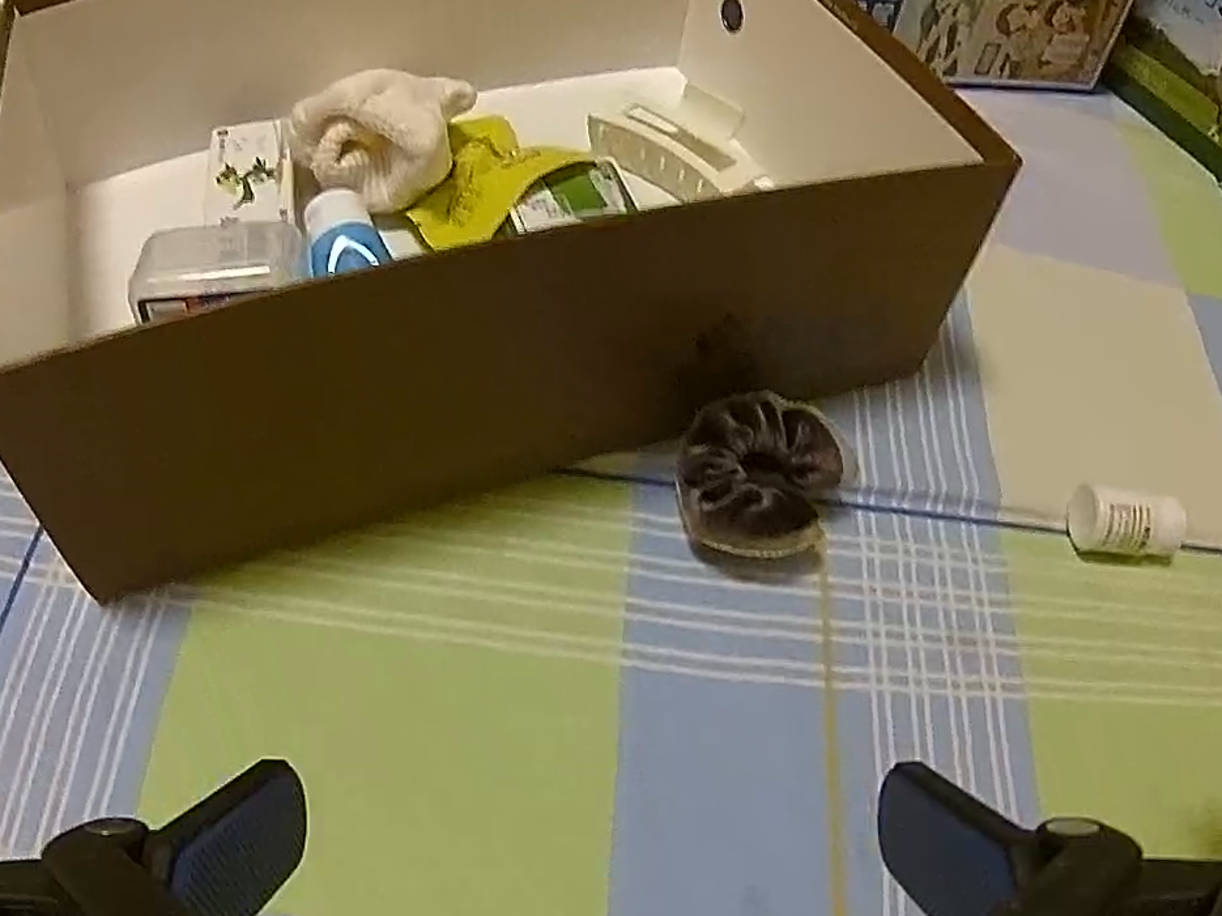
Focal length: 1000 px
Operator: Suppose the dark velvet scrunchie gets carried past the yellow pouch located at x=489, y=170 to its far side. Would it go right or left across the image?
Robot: left
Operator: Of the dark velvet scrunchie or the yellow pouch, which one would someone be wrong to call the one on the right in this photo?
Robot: the yellow pouch
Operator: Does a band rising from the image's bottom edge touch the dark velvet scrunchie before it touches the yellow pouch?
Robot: yes
